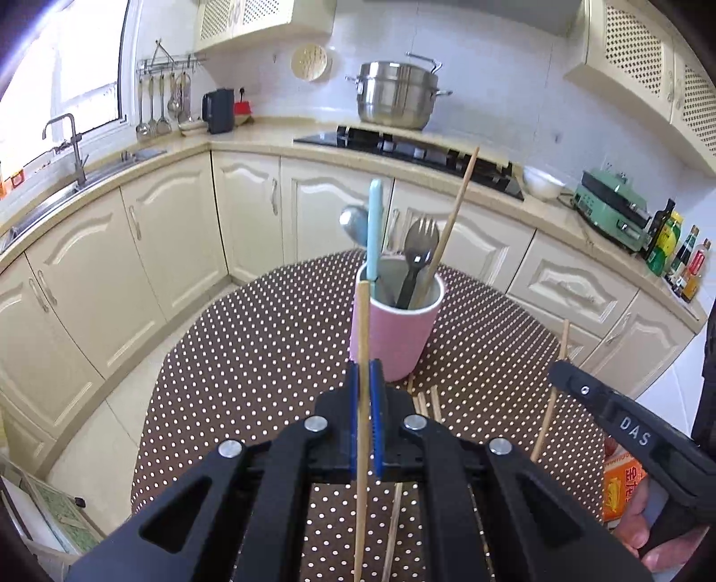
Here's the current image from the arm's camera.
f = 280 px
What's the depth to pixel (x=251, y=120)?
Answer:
About 52.4 in.
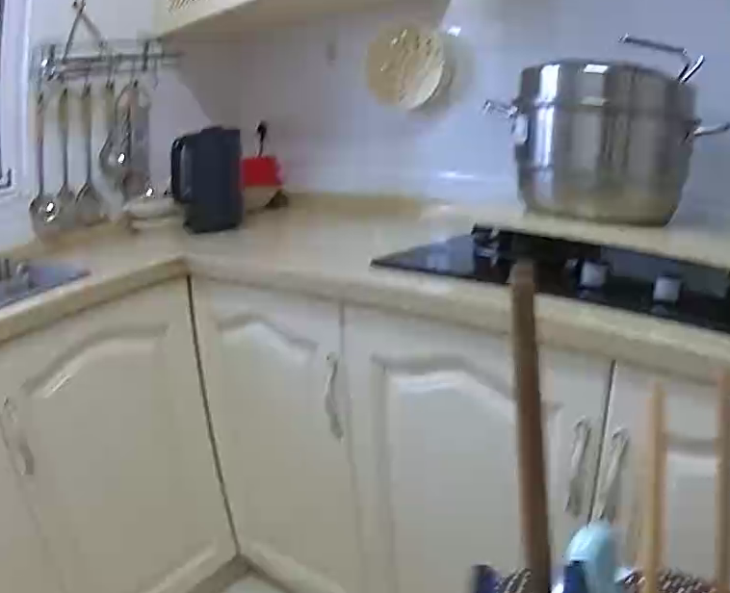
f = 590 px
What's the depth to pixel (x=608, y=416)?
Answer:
About 25.0 in.
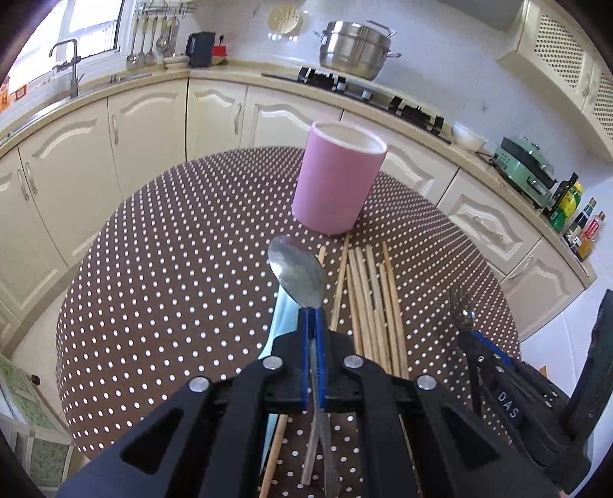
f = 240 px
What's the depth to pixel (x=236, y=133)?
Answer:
About 35.0 in.
